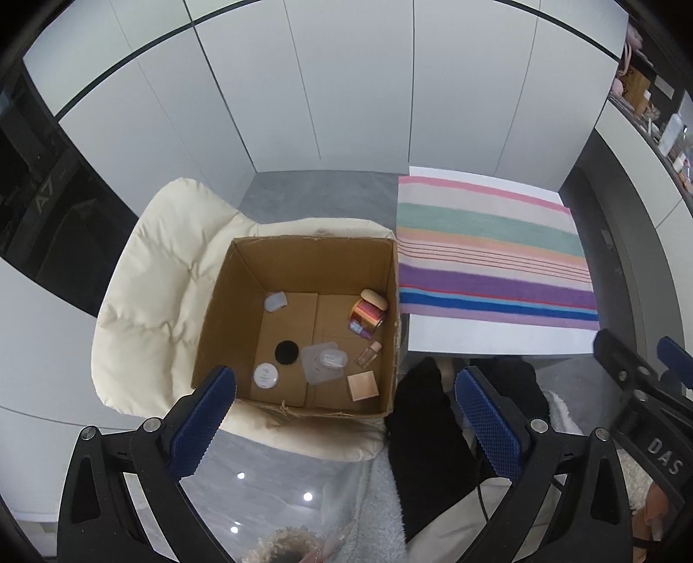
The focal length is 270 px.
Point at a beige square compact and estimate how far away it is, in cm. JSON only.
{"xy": [362, 386], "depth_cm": 48.7}
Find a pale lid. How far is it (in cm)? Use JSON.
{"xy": [276, 300], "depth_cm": 62.1}
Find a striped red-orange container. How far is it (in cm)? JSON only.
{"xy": [367, 313], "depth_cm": 53.8}
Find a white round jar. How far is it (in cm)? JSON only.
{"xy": [265, 374], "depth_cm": 53.4}
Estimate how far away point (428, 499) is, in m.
0.30
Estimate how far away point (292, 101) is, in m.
1.00
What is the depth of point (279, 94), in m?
0.95
